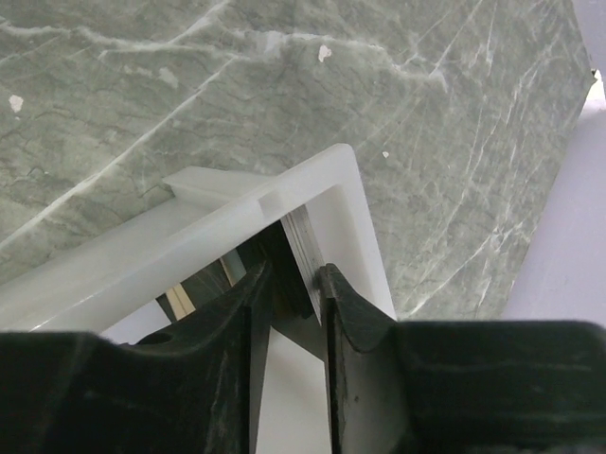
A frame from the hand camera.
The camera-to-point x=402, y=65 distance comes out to 0.241 m.
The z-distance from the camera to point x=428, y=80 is 0.259 m.
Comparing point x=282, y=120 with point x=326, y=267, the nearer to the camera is point x=326, y=267.
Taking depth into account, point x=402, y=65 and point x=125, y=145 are 0.177 m apart.
